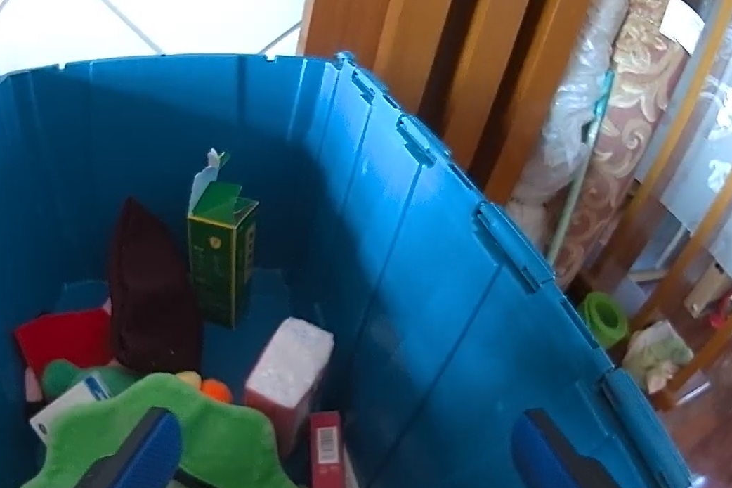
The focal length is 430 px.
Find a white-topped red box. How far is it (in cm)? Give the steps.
Location: (284, 377)
Opposite edges: (251, 370), (313, 400)
Size in the image = √((313 - 251)² + (400 - 370)²) = 69 px
Actual size ≈ 5.6 cm
Depth = focal length × actual size / size in the image = 430 × 5.6 / 69 = 34.9 cm
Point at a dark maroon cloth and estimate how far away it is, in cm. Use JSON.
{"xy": [153, 294], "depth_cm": 37.2}
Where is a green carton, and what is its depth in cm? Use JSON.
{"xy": [223, 257], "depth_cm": 43.4}
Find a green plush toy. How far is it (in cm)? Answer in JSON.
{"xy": [214, 441], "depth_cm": 28.6}
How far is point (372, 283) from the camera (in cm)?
35.1
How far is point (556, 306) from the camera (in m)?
0.18
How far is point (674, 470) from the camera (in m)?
0.12
